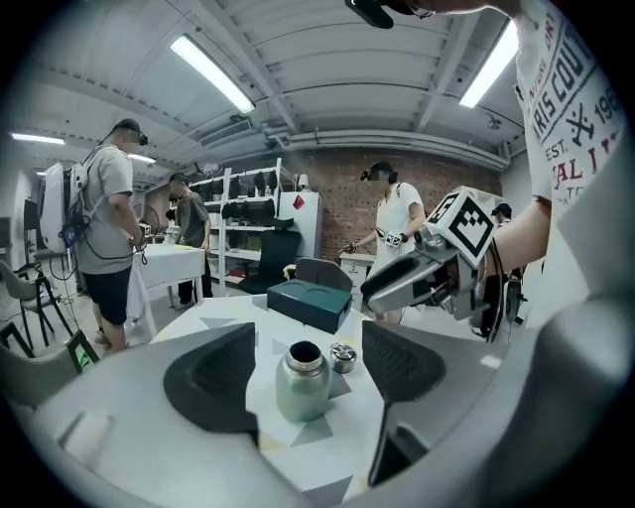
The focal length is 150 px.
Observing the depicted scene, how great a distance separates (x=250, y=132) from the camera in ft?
6.661

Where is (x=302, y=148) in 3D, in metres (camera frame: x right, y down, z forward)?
(-0.203, -1.847, 2.402)

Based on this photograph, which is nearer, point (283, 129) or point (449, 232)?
point (449, 232)

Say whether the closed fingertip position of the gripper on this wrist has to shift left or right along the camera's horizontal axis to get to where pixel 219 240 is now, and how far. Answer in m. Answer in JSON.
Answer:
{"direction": "left", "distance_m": 1.570}

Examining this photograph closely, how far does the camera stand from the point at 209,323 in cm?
33.2

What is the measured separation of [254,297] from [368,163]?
260.6 cm

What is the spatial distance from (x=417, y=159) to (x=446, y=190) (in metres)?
0.721

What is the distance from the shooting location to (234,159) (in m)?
2.734

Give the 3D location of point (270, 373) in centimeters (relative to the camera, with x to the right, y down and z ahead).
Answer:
(-7.9, 22.6, 22.3)

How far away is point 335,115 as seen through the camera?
1.908 m

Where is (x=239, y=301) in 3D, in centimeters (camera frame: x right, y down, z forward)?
(-26.4, 18.3, 49.1)

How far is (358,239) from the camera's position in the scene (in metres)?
2.369

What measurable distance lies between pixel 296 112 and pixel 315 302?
281.3 cm

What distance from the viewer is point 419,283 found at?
5.47 inches

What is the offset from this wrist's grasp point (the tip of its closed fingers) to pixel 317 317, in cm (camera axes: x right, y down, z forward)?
(0.2, 13.0, 27.3)

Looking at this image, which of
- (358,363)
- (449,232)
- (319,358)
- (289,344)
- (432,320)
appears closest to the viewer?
(449,232)

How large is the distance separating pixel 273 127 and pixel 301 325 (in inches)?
118.51

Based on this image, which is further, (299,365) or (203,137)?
(203,137)

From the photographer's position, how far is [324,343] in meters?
0.324

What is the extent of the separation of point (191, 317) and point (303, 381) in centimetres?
39.6

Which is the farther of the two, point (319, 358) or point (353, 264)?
point (353, 264)

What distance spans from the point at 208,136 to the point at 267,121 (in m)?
1.118

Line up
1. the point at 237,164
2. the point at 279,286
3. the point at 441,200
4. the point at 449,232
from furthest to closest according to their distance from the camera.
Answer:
1. the point at 237,164
2. the point at 441,200
3. the point at 279,286
4. the point at 449,232

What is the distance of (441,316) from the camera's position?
1762 millimetres

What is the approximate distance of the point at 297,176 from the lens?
2.454 metres

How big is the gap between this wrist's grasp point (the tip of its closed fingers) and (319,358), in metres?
0.081

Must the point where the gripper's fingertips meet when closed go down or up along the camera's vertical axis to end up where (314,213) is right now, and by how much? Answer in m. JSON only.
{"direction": "up", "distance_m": 0.519}
